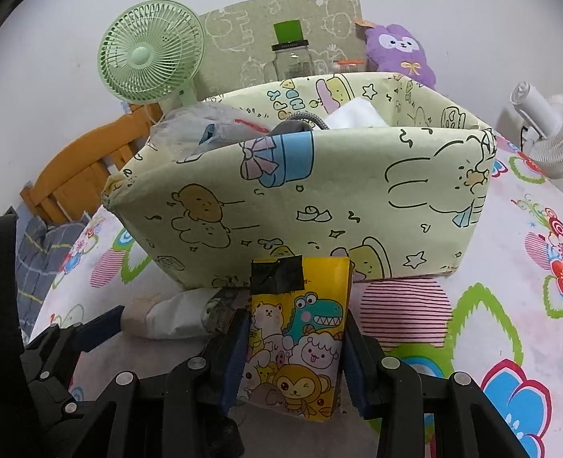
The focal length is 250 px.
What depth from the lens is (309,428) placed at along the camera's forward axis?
0.091 meters

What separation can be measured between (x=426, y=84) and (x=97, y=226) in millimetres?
651

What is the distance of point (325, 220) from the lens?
10.8 cm

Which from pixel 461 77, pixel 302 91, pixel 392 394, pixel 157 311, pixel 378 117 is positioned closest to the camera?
pixel 392 394

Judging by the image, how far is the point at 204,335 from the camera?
0.137m

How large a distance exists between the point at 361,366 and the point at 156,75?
48.6 centimetres

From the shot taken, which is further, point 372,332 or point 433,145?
point 372,332

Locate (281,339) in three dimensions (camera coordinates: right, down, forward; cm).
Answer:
(0.0, 4.8, 10.1)

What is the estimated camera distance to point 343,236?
11.4 centimetres

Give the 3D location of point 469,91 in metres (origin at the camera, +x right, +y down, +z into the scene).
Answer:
(0.523, -0.415, 0.470)

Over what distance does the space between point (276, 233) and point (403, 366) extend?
0.258ft

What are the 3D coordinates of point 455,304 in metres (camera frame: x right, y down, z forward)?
(0.106, 0.044, 0.117)

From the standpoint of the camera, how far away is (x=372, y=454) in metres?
0.073

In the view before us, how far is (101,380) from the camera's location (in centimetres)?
12.7

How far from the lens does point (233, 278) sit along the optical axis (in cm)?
14.7

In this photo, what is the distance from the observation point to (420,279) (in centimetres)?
13.8

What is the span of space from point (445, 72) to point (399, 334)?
2.298ft

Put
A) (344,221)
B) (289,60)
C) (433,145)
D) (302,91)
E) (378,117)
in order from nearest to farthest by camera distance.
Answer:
(433,145) → (344,221) → (378,117) → (302,91) → (289,60)

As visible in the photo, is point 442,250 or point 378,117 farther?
point 378,117

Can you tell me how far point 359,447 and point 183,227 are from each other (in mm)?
139

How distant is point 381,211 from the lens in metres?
0.102

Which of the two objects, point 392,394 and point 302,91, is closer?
point 392,394

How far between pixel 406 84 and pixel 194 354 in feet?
0.822
